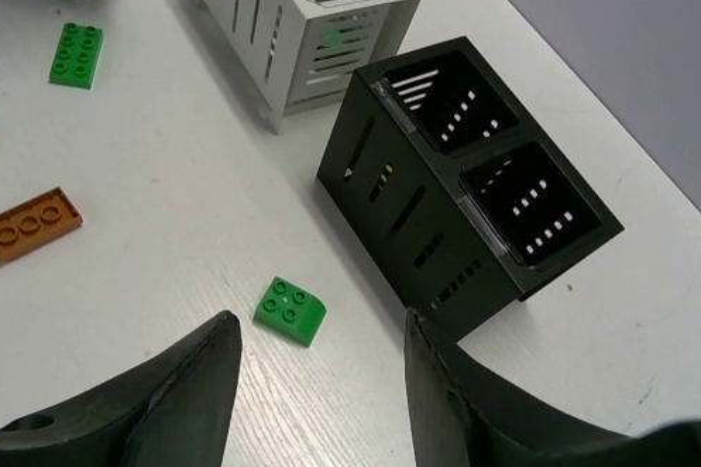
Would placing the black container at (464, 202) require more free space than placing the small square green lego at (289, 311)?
yes
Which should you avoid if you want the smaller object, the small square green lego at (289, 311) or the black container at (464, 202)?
the black container
